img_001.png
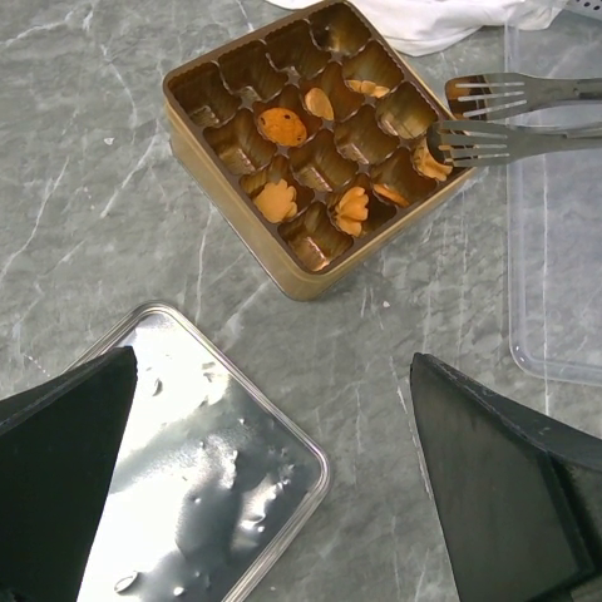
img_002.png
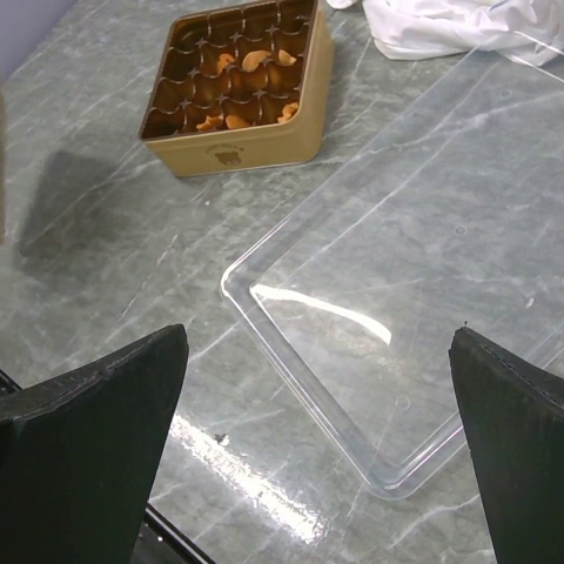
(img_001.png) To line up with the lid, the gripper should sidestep right.
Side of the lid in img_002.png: right.
